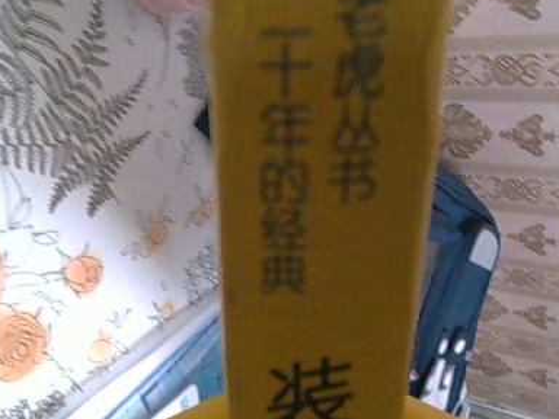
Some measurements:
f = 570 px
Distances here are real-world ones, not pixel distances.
The vector from the spot at 163,266 to the spot at 558,367 has a length of sixty-seven centimetres.
The camera is separated from the spot at 558,367 by seventy-six centimetres.
The range from the camera to the spot at 504,280 is sixty-nine centimetres.
From the lens, the spot at 549,28 is about forty-five centimetres away.
In this image, the depth of the spot at 163,266 is roughly twenty-nine centimetres.
